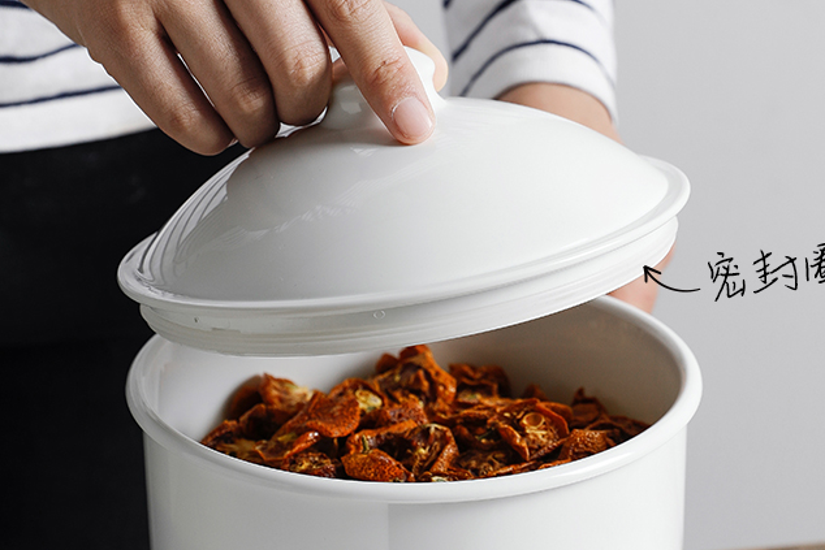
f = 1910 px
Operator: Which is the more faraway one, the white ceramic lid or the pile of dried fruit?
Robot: the pile of dried fruit
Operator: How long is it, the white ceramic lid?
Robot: 16.7 cm
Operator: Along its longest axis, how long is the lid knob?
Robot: 3.7 cm
